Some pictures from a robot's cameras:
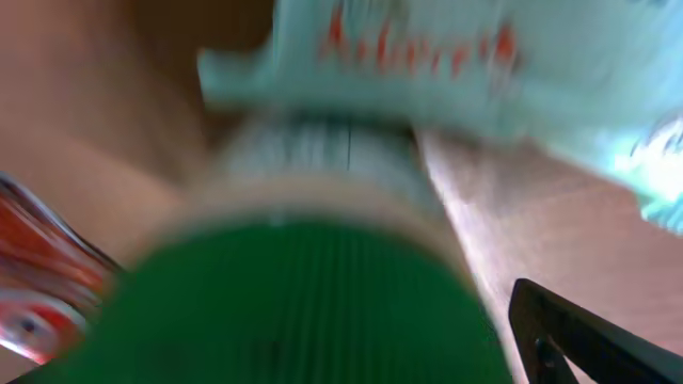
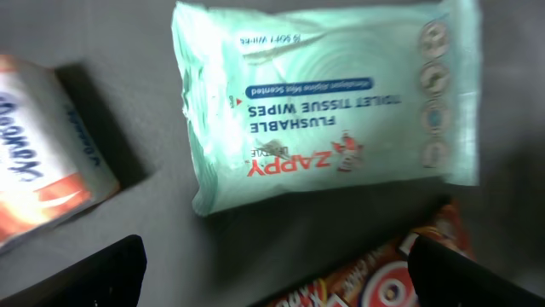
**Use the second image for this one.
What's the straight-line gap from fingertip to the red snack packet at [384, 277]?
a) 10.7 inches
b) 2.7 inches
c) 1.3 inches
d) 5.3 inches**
b

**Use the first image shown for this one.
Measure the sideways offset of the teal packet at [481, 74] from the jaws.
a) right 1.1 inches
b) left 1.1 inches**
a

